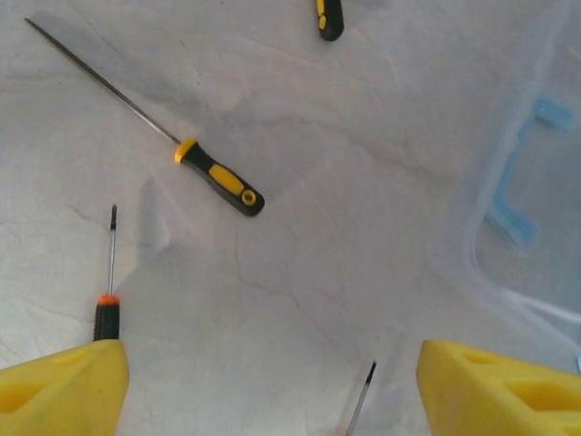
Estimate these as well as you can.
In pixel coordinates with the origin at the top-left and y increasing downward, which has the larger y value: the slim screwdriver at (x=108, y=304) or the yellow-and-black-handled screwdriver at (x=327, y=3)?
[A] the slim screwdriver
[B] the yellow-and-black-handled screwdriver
A
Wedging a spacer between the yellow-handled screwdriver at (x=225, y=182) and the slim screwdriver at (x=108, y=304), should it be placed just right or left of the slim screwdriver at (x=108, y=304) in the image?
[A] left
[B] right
B
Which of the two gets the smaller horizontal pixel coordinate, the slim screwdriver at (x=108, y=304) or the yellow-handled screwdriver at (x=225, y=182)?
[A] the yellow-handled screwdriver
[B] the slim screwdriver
B
